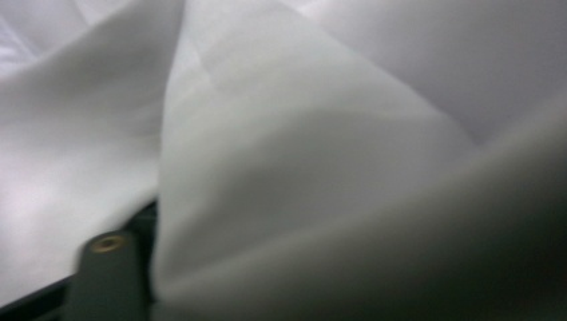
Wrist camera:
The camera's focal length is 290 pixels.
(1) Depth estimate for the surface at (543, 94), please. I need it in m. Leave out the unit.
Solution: 0.111
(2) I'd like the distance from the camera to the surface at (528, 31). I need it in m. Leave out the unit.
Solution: 0.123
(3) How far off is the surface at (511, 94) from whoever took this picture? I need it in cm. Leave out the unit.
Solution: 11.7
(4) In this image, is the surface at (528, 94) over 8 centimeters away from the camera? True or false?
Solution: true
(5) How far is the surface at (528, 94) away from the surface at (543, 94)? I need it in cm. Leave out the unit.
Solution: 0.5
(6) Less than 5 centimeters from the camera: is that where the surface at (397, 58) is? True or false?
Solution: false
